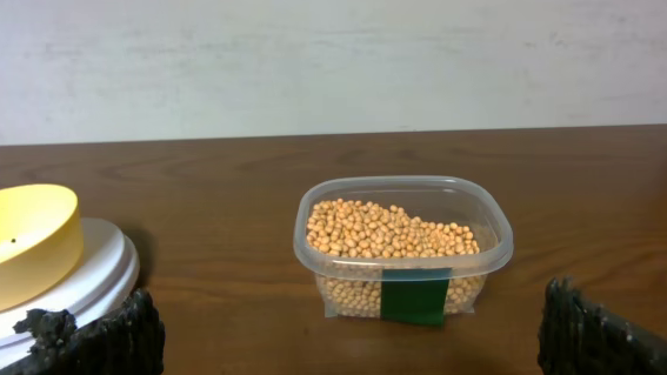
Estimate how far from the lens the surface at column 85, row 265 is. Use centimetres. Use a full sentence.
In camera coordinates, the surface at column 85, row 265 has a depth of 30.5cm.
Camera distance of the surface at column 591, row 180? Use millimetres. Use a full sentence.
The distance from the camera to the surface at column 591, row 180 is 460mm.
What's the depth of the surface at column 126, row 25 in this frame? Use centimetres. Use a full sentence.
The distance from the camera to the surface at column 126, row 25 is 52.6cm.
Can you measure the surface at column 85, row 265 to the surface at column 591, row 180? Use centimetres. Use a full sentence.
The actual distance between the surface at column 85, row 265 and the surface at column 591, row 180 is close to 54.2cm.
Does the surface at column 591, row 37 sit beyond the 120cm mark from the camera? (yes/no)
No
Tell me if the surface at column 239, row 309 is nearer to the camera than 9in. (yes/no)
No
